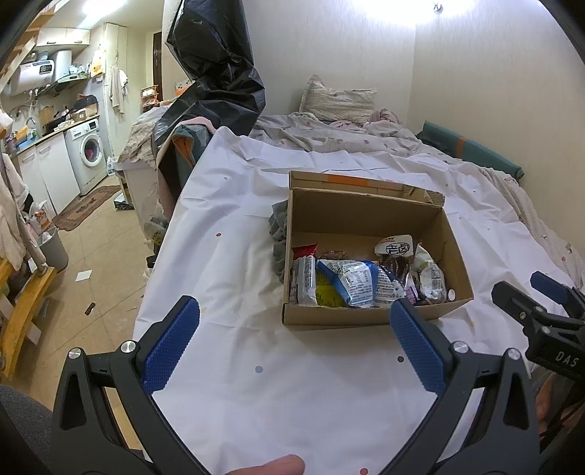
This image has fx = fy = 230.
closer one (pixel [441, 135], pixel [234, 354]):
pixel [234, 354]
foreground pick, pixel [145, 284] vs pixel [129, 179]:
pixel [129, 179]
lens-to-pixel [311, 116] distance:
1.29 m
